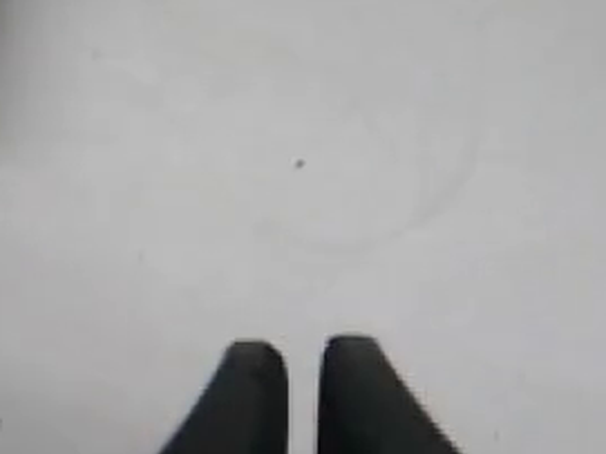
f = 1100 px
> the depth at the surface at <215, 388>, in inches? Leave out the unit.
4.1
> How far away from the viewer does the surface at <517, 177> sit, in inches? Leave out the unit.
13.1
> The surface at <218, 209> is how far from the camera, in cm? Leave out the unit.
32.6
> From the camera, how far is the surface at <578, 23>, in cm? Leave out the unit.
33.8
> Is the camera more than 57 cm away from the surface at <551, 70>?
no
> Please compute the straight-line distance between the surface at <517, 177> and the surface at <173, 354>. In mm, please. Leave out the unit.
115
